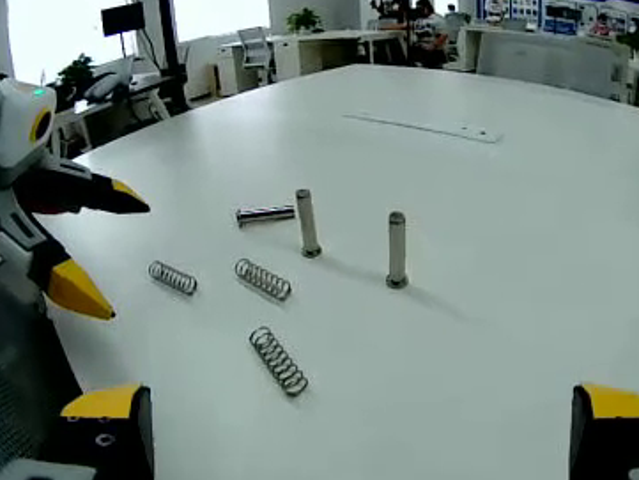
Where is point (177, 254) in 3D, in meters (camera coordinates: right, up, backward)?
(-0.136, -0.015, -0.341)

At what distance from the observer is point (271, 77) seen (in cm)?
414.8

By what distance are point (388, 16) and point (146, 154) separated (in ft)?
13.926

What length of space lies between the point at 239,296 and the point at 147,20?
4.782 m

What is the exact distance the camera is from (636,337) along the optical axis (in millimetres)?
183

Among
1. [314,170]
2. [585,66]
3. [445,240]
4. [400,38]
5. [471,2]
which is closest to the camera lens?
[445,240]

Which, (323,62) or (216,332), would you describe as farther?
(323,62)

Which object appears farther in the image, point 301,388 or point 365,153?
point 365,153

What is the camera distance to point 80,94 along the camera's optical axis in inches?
69.26

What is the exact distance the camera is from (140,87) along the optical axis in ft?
3.029

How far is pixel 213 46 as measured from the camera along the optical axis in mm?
4364

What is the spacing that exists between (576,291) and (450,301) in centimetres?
10.3

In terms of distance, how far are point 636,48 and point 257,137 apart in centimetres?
284.1

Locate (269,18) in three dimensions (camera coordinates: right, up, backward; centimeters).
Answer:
(-80.6, 318.7, -473.4)

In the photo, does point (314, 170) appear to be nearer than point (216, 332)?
No

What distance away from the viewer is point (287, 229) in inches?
14.01

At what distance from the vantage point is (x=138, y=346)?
9.59 inches

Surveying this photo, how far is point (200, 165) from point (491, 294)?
0.441 metres

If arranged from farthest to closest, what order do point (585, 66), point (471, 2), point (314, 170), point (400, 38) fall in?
point (471, 2) > point (400, 38) > point (585, 66) > point (314, 170)

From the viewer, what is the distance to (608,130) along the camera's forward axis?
1.747 feet

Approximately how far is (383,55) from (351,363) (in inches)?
167.41

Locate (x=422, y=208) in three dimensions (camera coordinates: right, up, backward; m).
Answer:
(0.102, 0.032, -0.363)

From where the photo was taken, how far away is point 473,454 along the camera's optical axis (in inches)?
6.10
